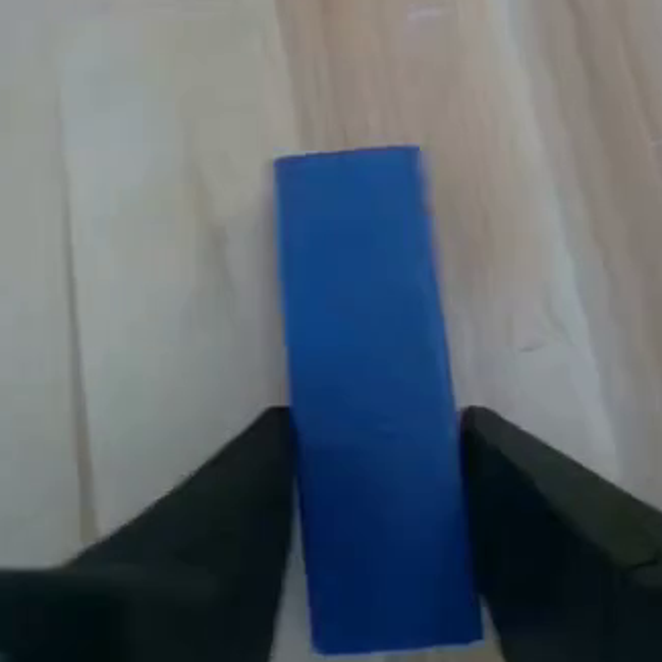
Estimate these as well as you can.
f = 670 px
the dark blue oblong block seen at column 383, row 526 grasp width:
0.02 m
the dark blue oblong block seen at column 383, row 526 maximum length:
0.07 m
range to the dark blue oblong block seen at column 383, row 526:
0.09 m
